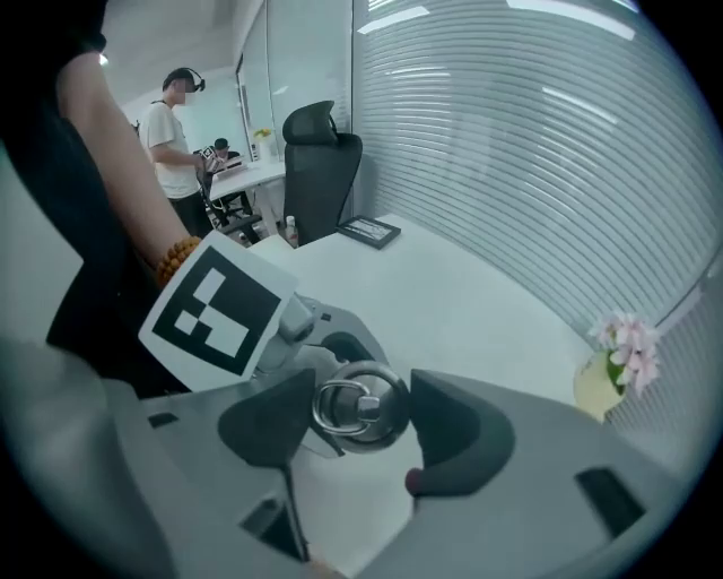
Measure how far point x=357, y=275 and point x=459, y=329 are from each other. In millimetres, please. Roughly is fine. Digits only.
218
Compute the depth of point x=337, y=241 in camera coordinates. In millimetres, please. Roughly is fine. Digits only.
429
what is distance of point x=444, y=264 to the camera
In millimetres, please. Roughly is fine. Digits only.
376
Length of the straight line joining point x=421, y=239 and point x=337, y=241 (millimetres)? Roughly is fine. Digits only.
229
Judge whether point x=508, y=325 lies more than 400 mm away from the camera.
no
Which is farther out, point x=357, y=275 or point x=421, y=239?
point x=421, y=239
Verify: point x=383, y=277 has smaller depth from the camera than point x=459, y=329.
no
